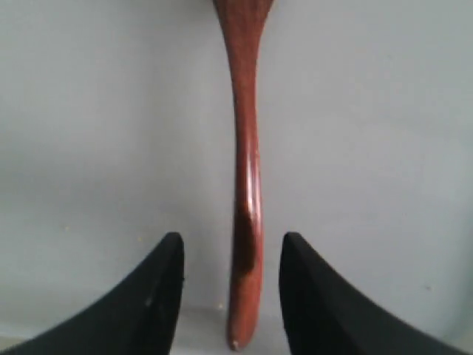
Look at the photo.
<question>Ignoring left-right and up-down, how far ahead of the fingers along the gripper's pointing direction is the wooden spoon in metres?</question>
<answer>0.040 m</answer>
<question>need to line up on the wooden spoon, how much each way
I need it in metres.</question>
<answer>0.003 m to the right, then 0.075 m up</answer>
